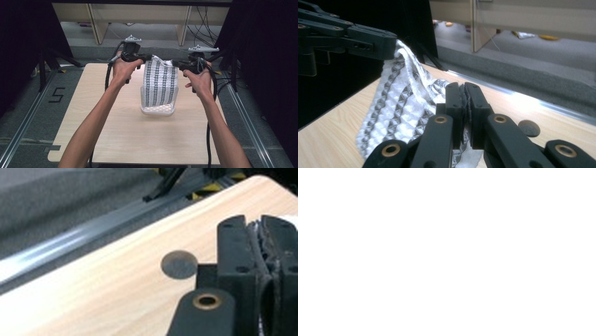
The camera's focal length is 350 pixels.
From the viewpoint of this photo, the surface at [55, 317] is 43 cm away.
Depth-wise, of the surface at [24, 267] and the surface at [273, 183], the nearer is the surface at [273, 183].
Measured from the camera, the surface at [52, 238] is 137 cm away.
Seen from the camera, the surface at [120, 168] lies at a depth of 163 cm.
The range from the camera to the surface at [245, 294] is 8 cm.
